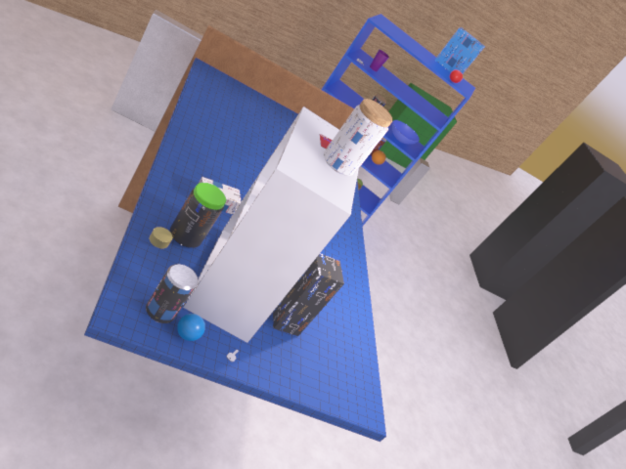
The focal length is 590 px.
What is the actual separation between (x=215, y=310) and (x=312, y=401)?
29.5 cm

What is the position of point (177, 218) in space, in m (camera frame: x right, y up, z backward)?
(-0.324, 0.039, -1.415)

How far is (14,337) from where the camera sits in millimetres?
1920

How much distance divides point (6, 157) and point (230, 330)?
1.664 m

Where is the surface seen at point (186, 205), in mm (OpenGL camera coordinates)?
(-297, 68, -1385)

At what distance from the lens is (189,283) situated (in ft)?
3.877

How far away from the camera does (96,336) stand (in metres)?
1.150

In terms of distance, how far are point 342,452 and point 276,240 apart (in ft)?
4.765

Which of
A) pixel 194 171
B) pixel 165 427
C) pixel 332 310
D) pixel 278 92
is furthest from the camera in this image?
pixel 278 92

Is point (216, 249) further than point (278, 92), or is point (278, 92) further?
point (278, 92)

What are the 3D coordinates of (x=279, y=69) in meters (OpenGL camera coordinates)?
(-0.127, 0.620, -2.226)

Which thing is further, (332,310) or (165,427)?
(165,427)

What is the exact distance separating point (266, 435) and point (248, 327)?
103.9 cm

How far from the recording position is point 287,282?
121.9 centimetres

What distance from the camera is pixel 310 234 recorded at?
1.147 metres

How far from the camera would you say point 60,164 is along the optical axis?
8.534 ft

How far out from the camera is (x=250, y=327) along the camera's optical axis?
1.302 metres

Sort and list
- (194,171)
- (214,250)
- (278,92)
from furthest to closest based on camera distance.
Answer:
(278,92)
(194,171)
(214,250)

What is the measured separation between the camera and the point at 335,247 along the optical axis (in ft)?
5.909

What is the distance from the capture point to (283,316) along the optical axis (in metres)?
1.384

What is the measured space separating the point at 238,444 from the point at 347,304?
806mm

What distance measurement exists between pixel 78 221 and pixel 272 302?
4.847ft

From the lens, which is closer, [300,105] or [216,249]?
[216,249]
